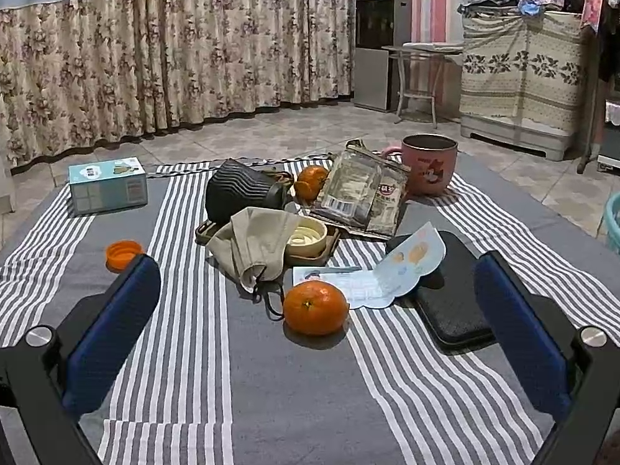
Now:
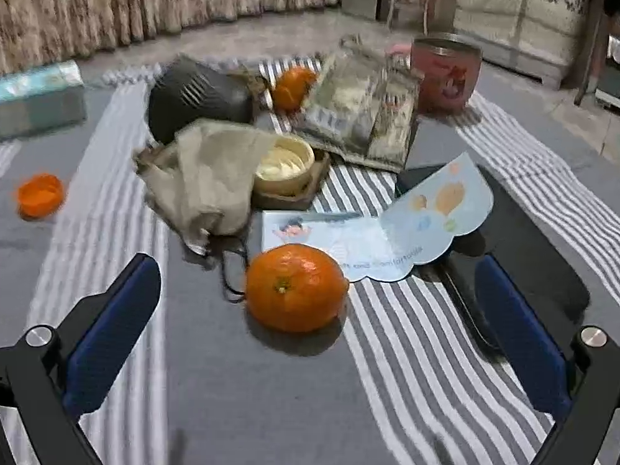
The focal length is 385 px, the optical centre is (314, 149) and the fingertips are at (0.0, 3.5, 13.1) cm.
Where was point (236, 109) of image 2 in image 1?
[272, 199]
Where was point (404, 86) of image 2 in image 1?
[394, 178]
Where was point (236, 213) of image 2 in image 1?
[275, 267]
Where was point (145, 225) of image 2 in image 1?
[208, 276]
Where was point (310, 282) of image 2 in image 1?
[325, 300]
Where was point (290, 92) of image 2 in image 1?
[309, 185]
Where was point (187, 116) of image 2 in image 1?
[237, 204]
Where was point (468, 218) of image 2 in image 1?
[429, 264]
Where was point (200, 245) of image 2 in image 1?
[252, 287]
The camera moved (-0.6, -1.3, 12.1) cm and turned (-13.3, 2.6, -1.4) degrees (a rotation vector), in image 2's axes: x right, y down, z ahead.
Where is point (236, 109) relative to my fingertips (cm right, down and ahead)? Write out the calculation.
Match in image 1: (272, 199)
Lens distortion: small
Without the rotation = (272, 199) rotated by (13.3, -2.6, 1.4) degrees = (254, 108)
Shift in x = 254 - 236 = 18 px
Pixels from centre = 254 - 314 = -60 px
Depth = (focal length · move right - pixels from centre · move ahead) / shift = (385 · (-0.6) - (-60) · 12.1) / 18 = (-231 - (-726)) / 18 = 495 / 18 = 27.5 cm
Right of the camera = (x - centre x) · depth / focal length = (236 - 314) · 27.5 / 385 = -5.6 cm
Down from the camera = (y - centre y) · depth / focal length = (109 - 149) · 27.5 / 385 = -2.9 cm
Offset = (right, down, depth) - fingertips = (-5.6, -2.9, 27.5) - (0.0, 3.5, 13.1) = (-5.6, -6.4, 14.4) cm
Between the fingers? no
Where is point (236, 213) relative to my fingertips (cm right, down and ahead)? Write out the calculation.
Match in image 1: (275, 267)
Lens distortion: too large to triangulate
Estimated depth ≈ 22.7 cm
Right of the camera ≈ -4.7 cm
Down from the camera ≈ 3.9 cm
Offset = (right, down, depth) - fingertips = (-4.7, 3.9, 22.7) - (0.0, 3.5, 13.1) = (-4.7, 0.4, 9.6) cm
Between the fingers? no
